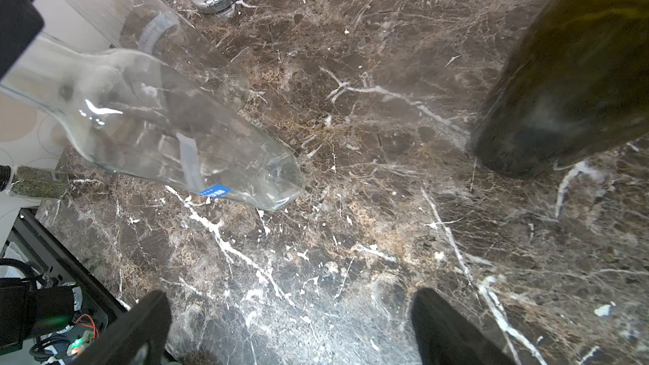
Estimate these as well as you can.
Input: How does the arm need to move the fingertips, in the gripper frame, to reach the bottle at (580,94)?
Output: Travel 13.4 centimeters to the right, 5.6 centimeters up and 6.1 centimeters forward.
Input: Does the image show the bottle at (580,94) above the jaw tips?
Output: Yes.
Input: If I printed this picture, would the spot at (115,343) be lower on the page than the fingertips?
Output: Yes.
